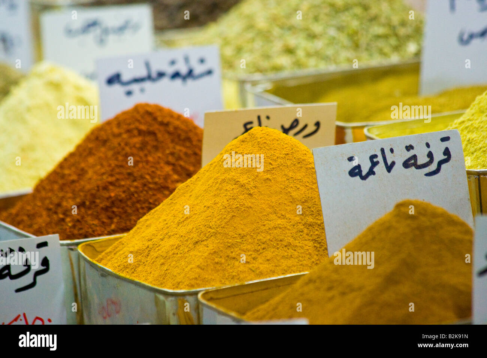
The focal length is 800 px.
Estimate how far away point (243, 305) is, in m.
0.77
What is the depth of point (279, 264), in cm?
82.4
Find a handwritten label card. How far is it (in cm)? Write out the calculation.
Position in the image: (389, 181)
Endpoints: (320, 197), (464, 163)
Apparent size = √((464 - 320)² + (197 - 163)²) = 148 px
Real size ≈ 15.9 cm
Depth = focal length · real size / apparent size = 800 · 15.9 / 148 = 85.9 cm
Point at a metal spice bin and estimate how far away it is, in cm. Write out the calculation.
Position in the image: (132, 295)
Endpoints: (81, 280), (278, 278)
Apparent size = √((278 - 81)² + (280 - 278)²) = 197 px
Real size ≈ 19.8 cm
Depth = focal length · real size / apparent size = 800 · 19.8 / 197 = 80.4 cm
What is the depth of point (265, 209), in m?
0.86
